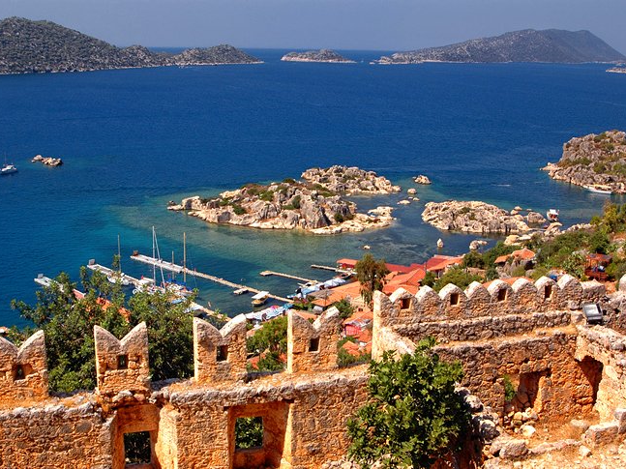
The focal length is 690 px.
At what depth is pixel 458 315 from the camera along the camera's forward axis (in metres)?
15.2

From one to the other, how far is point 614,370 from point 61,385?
1223 centimetres

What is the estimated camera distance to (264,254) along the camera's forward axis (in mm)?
72157

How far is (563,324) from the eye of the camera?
624 inches

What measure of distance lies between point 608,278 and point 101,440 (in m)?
26.6

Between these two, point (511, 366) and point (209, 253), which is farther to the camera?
point (209, 253)

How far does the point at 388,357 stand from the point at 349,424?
4.75 ft

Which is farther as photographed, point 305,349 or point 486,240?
point 486,240

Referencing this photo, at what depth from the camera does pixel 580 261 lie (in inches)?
1420

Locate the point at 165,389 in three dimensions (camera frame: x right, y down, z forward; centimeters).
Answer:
(-276, 291, 1289)

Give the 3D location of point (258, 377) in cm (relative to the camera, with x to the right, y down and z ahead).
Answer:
(-107, 282, 1355)

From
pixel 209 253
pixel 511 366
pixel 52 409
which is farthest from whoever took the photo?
pixel 209 253

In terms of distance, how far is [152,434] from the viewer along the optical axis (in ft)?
44.2

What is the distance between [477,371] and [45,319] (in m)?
12.4

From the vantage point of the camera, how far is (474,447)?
12425 mm

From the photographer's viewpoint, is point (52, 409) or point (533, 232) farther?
point (533, 232)

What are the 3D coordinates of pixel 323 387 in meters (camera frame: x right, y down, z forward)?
(0.21, 3.00, 13.49)

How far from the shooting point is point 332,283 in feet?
200

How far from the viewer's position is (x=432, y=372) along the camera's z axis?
1233 centimetres

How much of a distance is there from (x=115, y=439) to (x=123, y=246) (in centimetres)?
6171

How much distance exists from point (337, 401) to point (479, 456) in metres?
2.93

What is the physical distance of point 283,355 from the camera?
89.7 ft

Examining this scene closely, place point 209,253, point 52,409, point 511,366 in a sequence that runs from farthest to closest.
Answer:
point 209,253
point 511,366
point 52,409
